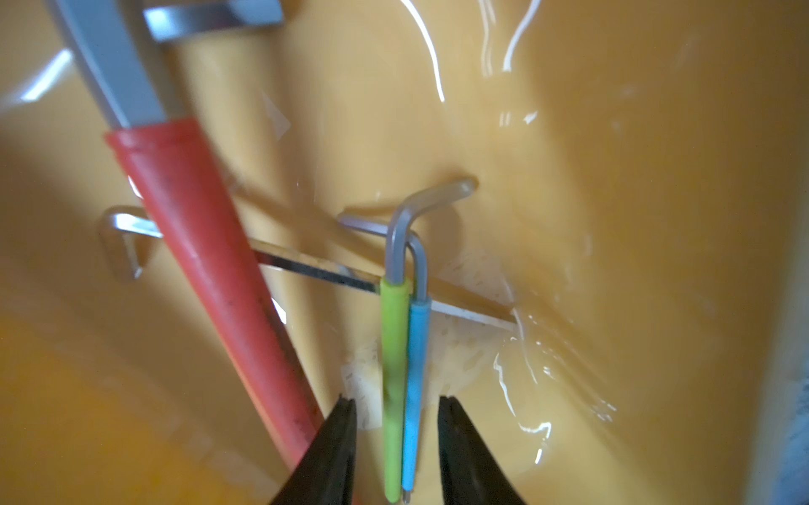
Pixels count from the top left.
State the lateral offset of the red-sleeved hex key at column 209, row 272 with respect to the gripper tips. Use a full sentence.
Laterally, the red-sleeved hex key at column 209, row 272 lies away from the gripper tips by 1.6 inches left.

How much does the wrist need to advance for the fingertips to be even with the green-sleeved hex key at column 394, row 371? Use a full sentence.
The remaining forward travel before the fingers are even with the green-sleeved hex key at column 394, row 371 is 0.2 inches.

